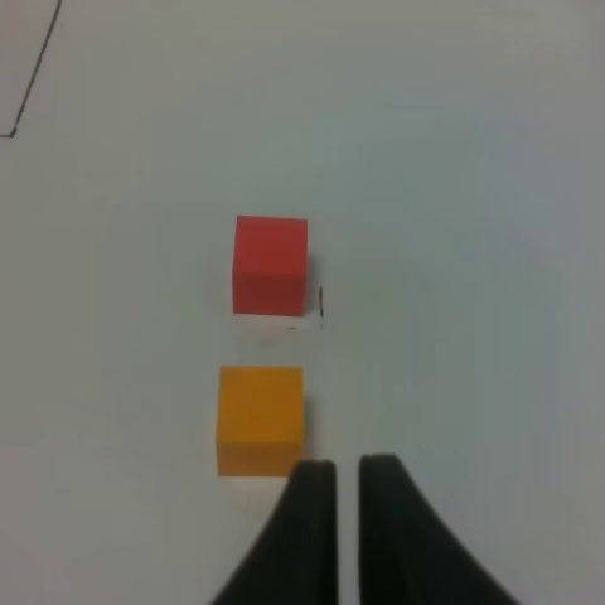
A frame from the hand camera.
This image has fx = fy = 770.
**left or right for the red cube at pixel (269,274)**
Left

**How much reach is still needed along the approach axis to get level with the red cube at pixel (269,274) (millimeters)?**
284 mm

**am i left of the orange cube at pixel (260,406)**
No

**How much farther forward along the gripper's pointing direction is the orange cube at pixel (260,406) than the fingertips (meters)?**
0.214 m

